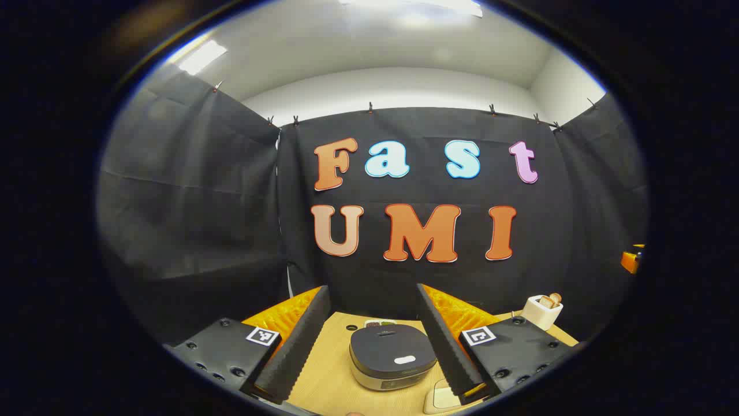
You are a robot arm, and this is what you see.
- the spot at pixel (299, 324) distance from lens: 9 cm.
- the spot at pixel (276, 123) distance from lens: 118 cm.
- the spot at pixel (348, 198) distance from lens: 97 cm.
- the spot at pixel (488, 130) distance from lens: 78 cm.
